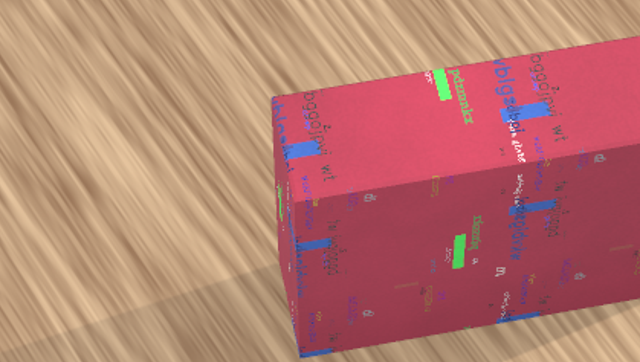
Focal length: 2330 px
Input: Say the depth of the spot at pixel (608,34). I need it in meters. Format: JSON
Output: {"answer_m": 0.623}
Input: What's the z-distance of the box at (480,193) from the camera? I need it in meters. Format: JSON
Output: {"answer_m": 0.522}
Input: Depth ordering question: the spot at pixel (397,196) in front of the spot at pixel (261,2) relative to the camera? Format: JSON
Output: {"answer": true}
